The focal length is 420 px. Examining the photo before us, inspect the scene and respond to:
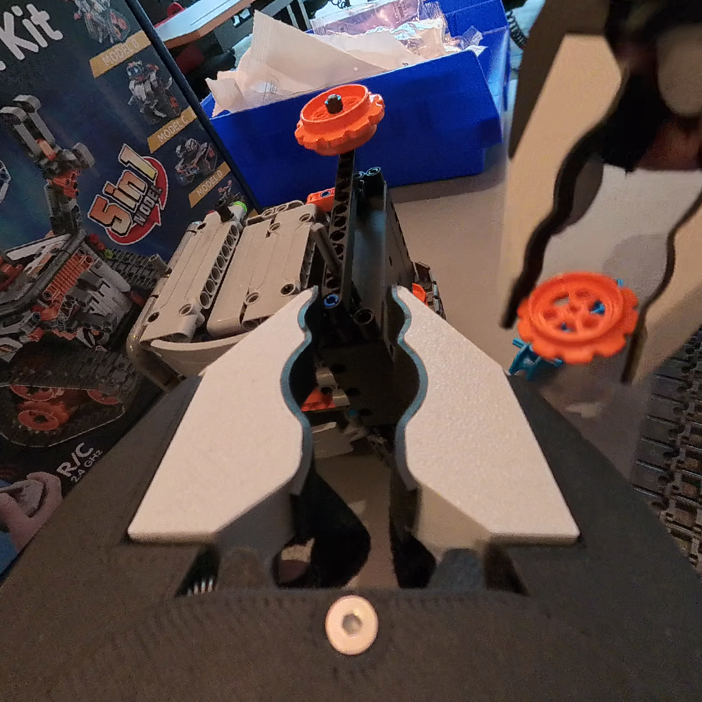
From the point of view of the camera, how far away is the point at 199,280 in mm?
177

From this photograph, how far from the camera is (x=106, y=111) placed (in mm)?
248

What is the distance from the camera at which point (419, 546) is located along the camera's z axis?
19.6cm

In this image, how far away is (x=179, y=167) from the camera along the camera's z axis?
0.950ft

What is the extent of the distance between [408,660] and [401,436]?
0.037 metres

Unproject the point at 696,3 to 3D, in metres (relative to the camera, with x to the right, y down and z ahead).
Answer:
(0.099, -0.099, 0.114)

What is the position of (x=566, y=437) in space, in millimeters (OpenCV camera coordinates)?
(41, 16, 79)

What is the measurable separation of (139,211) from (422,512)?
0.280 metres

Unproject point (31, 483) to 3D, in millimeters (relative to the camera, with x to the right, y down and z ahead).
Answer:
(-194, 80, 259)

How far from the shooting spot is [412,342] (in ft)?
0.344

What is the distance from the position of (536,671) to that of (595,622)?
1.3 centimetres

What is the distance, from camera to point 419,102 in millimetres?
320

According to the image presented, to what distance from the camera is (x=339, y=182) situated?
17.2cm

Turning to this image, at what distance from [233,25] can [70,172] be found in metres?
2.241

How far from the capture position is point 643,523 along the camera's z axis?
0.065m

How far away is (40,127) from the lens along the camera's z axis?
0.741 feet
